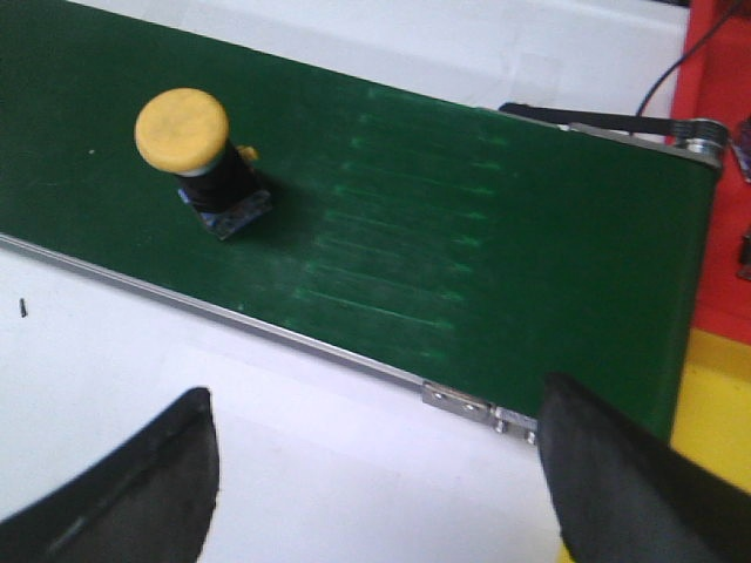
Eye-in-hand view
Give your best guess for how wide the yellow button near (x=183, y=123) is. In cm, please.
3.7cm.
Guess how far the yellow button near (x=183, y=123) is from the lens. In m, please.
0.233m.
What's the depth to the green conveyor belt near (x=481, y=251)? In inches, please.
11.4in.
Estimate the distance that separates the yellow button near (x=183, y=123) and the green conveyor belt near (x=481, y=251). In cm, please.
15.1cm.
